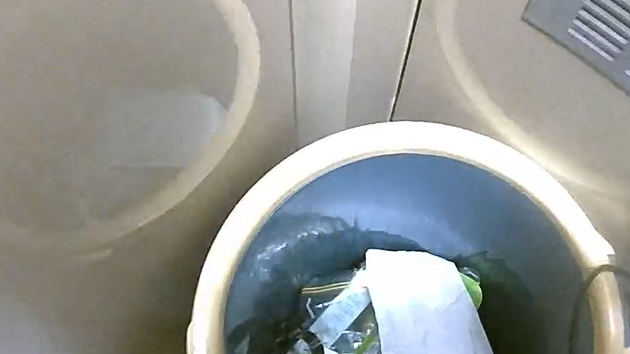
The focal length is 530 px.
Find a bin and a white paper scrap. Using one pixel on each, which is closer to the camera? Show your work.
Bin: at (456, 193), depth ~ 40.7 cm
White paper scrap: at (433, 335), depth ~ 47.2 cm
Comparison: 40.7 < 47.2
Closer: bin
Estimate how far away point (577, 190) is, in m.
0.344
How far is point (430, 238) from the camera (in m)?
0.491
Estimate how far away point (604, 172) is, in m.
0.309
